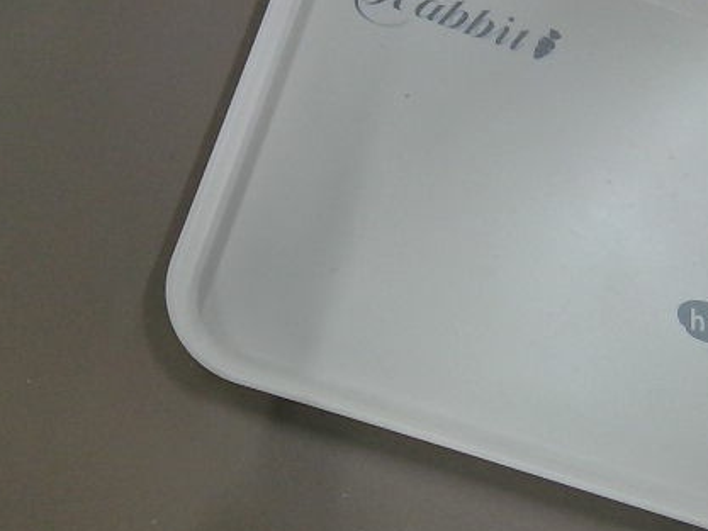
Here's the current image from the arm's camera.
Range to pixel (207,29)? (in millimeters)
Roughly 313 millimeters from the viewpoint.
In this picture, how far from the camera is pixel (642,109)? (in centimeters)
Close to 33.4 centimeters.
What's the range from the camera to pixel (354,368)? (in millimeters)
Approximately 283 millimeters.
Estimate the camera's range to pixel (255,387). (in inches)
Roughly 10.5 inches.
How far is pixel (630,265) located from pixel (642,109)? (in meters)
Just about 0.070 meters.
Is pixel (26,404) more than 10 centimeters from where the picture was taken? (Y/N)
Y
